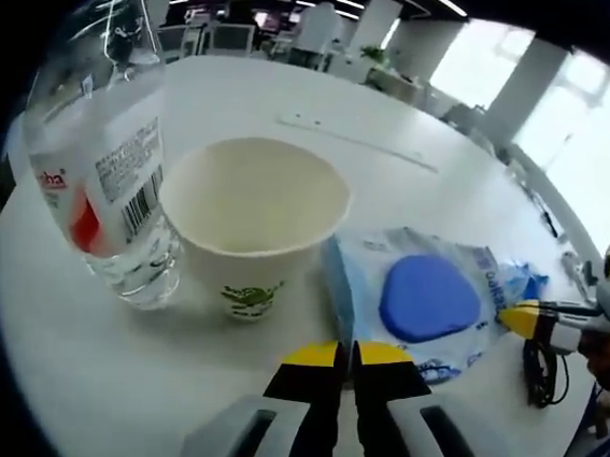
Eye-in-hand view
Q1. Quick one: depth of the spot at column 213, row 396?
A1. 9.1 cm

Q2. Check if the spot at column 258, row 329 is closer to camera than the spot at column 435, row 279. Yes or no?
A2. yes

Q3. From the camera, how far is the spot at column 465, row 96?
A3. 232.4 cm

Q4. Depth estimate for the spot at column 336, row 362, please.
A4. 8.4 cm

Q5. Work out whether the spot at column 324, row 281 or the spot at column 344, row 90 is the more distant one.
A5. the spot at column 344, row 90

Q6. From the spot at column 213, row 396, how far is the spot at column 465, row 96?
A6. 383.4 cm

